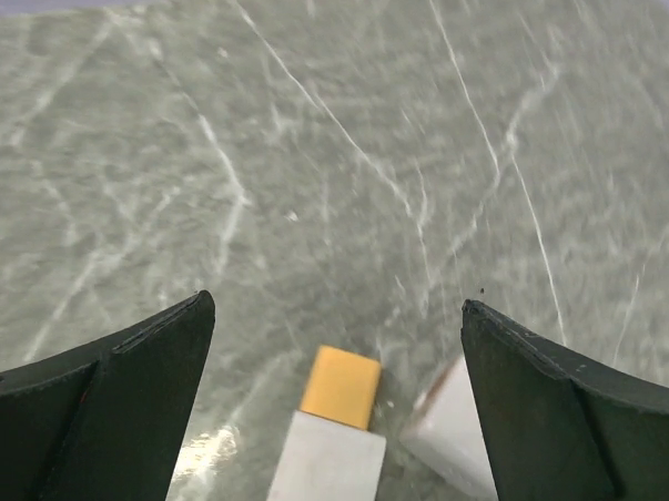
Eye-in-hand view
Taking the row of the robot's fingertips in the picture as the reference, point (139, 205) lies above it.
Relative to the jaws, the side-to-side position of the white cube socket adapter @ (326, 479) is 0.008 meters to the left.
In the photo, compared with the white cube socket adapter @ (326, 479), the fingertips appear higher.
